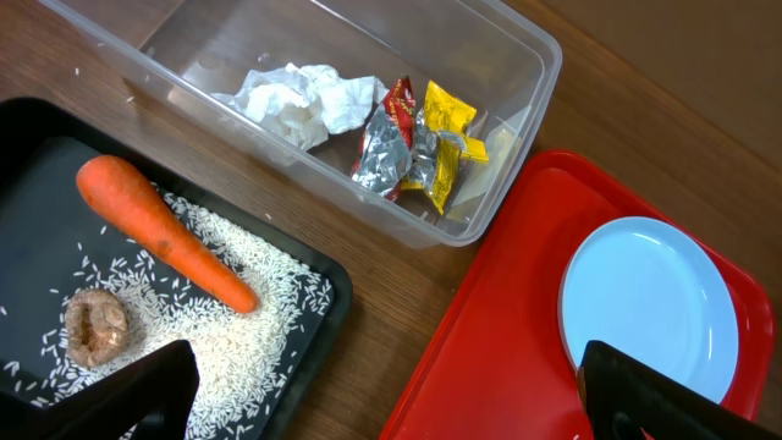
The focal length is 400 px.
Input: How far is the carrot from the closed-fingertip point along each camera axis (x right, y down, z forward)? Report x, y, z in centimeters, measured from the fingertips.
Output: (-18.1, -5.0, 16.9)
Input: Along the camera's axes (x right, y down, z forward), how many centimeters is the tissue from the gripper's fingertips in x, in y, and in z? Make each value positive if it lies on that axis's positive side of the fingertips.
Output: (-6.0, -11.8, 19.3)
